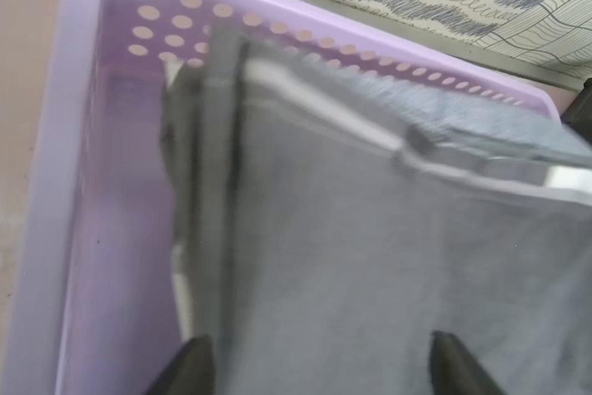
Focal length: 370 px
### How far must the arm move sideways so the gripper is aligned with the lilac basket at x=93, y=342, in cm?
left 10.0cm

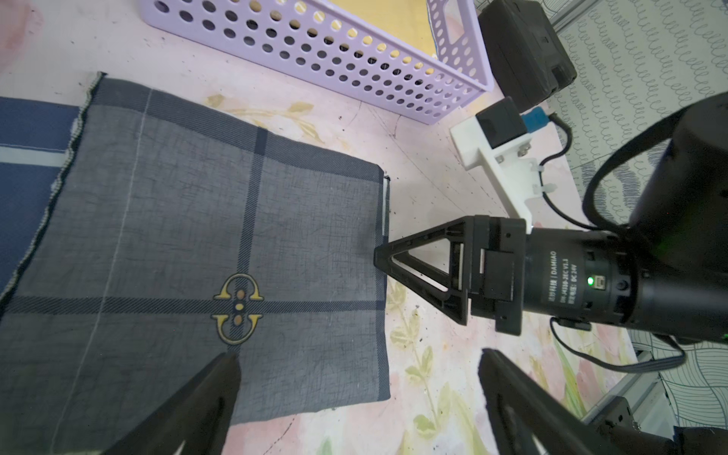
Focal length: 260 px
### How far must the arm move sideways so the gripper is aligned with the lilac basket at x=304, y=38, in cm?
left 4.6cm

